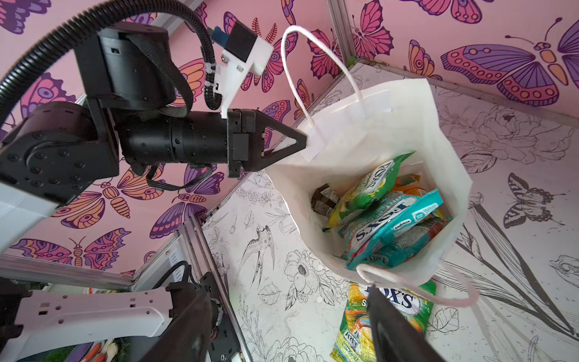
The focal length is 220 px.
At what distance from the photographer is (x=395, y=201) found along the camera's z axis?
0.30 m

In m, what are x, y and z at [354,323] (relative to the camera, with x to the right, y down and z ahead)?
(0.110, 0.228, 0.373)

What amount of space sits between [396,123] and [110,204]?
2.258ft

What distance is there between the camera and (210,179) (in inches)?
27.63

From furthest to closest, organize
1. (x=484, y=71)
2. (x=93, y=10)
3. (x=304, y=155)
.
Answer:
(x=484, y=71) > (x=304, y=155) > (x=93, y=10)

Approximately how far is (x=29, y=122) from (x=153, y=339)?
1.953 feet

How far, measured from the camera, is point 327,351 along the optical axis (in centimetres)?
39.8

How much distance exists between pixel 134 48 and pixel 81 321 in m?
0.35

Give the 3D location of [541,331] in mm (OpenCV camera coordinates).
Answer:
(341, 190, 299)

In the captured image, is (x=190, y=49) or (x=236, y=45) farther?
(x=190, y=49)

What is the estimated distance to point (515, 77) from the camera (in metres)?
0.43

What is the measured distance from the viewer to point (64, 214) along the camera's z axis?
1.719 feet

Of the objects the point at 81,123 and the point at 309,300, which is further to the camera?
the point at 309,300

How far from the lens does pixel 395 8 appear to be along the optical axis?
1.702 ft

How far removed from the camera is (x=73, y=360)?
0.56 m

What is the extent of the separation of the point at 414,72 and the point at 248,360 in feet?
2.54

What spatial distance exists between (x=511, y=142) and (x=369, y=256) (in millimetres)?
371

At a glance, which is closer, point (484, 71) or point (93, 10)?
point (93, 10)

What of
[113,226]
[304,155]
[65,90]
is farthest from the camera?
[113,226]

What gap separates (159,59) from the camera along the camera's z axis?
0.18 meters

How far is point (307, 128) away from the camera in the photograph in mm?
283

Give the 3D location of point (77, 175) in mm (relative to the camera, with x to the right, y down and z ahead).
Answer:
(-187, -5, 191)

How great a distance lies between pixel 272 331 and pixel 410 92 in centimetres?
47.3
